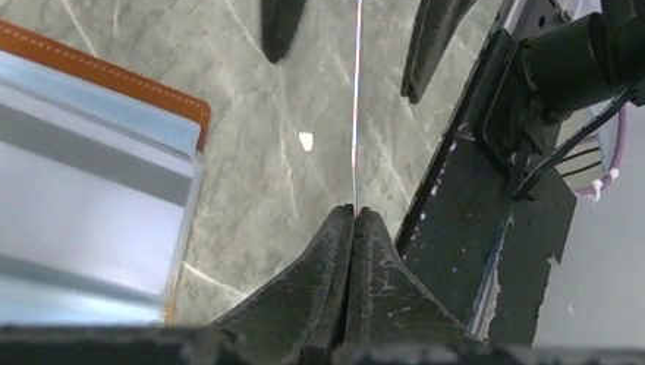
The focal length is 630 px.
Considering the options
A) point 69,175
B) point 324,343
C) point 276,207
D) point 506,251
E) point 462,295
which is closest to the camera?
point 324,343

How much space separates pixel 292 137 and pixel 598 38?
0.23 metres

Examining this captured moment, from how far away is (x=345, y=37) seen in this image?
1.173 ft

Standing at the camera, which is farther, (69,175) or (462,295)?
(462,295)

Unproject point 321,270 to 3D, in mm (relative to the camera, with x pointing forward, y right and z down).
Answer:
(104, 0, 14)

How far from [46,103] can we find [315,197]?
0.13m

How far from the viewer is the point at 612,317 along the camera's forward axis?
18.27 inches

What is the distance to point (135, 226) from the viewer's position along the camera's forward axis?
244 mm

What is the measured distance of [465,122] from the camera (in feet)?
1.34

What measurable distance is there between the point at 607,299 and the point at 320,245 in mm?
419

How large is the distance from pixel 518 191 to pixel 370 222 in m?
0.29

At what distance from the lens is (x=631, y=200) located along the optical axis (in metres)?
0.54

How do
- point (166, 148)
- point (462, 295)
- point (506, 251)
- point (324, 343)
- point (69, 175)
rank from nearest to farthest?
point (324, 343) < point (69, 175) < point (166, 148) < point (462, 295) < point (506, 251)

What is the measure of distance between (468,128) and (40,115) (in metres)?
0.26

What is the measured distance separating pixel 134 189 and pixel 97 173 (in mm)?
15

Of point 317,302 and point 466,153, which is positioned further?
point 466,153

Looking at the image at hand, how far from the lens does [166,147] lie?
0.26m

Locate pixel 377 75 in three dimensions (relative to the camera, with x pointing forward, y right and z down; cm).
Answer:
(36.6, 3.3, -6.3)

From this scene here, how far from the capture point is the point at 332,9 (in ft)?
1.17

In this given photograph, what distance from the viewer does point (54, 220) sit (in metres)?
0.23

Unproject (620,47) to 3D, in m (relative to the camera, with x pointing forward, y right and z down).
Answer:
(0.376, 0.187, -0.084)

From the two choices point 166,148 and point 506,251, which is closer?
point 166,148

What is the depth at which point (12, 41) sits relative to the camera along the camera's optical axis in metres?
0.24
